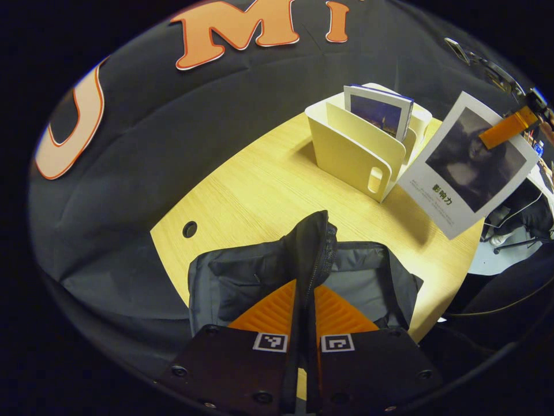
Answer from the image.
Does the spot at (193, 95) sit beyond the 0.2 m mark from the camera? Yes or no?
yes
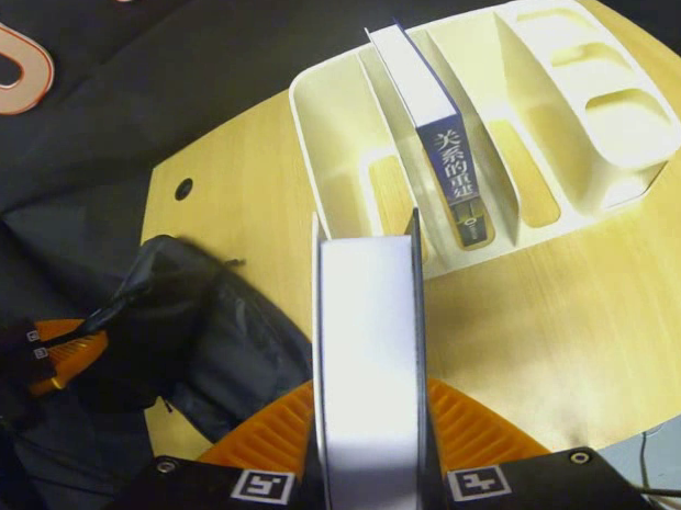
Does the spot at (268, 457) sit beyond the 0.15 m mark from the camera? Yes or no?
no
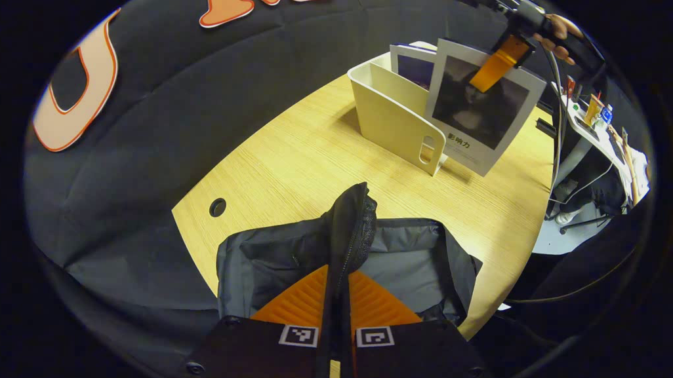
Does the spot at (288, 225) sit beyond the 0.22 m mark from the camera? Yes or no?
yes
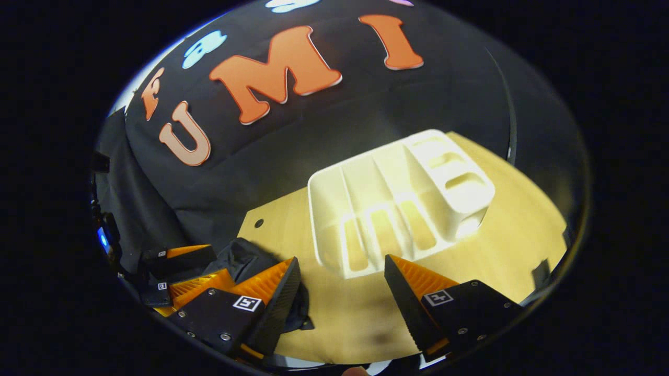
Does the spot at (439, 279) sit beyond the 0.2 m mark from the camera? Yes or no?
no
